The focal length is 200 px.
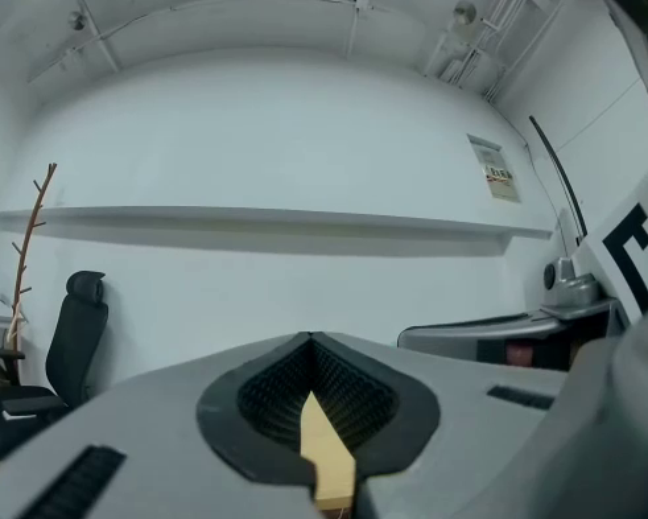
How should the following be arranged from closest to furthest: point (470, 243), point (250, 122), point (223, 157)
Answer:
point (223, 157) → point (250, 122) → point (470, 243)

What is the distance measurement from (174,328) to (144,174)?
816 millimetres

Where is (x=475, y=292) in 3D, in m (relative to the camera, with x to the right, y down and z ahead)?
(0.975, 0.232, 1.135)

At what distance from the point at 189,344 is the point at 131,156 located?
1103mm

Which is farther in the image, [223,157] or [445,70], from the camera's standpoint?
[445,70]

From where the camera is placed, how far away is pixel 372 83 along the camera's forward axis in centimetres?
119.6

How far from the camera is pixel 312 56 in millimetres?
1187

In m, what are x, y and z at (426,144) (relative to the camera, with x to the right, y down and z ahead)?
(0.696, -0.737, 1.115)

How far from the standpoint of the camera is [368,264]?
3.424ft

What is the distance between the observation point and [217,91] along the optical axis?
942mm

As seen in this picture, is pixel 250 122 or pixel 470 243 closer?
pixel 250 122

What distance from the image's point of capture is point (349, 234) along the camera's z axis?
1.06m

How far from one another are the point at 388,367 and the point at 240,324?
3.084ft

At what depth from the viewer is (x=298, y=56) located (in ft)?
3.81

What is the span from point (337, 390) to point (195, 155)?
1164 millimetres

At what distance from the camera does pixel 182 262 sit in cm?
87.4

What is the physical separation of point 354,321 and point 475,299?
2.735 ft

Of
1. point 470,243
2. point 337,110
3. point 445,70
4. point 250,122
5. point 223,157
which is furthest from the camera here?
point 445,70

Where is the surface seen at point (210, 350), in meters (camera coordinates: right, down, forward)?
(-0.522, 0.443, 0.824)

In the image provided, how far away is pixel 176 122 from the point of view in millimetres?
846

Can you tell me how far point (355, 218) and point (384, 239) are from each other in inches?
9.43

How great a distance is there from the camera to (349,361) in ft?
0.26

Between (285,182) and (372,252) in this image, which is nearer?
(285,182)
